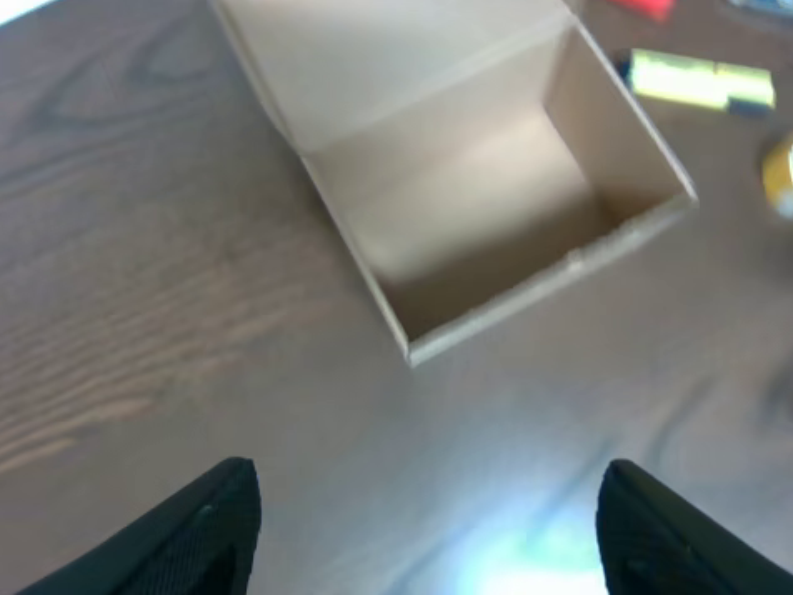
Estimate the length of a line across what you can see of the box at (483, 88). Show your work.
Actual size ≈ 19.6 cm
Opposite edges: (315, 183), (584, 32)
Apparent size = √((584 − 315)² + (183 − 32)²) = 308 px
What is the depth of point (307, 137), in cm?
32.2
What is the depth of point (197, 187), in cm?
42.4
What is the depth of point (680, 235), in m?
0.410
